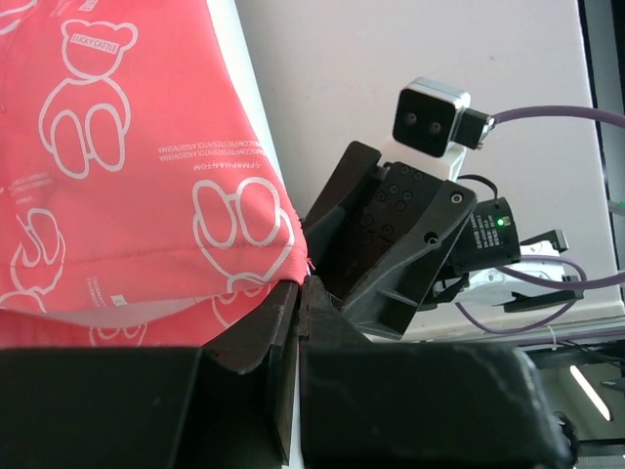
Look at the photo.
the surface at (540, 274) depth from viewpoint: 44 cm
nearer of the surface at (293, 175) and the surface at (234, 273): the surface at (234, 273)
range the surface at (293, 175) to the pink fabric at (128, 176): 63 cm
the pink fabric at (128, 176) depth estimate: 15 cm
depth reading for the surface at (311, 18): 67 cm
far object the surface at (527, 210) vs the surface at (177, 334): the surface at (527, 210)
